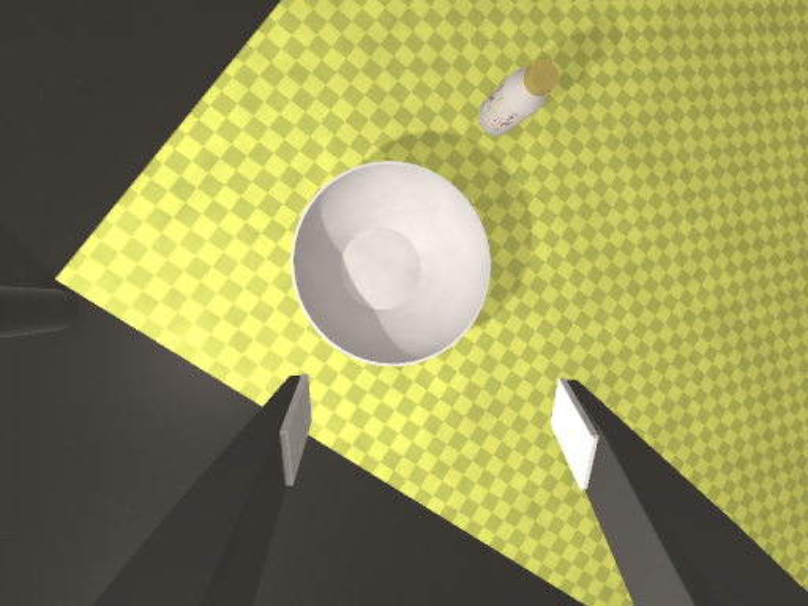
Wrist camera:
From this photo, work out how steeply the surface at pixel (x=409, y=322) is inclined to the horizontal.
42°

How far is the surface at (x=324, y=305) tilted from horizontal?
49°

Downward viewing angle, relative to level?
75°

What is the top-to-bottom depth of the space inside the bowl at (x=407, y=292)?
67 mm

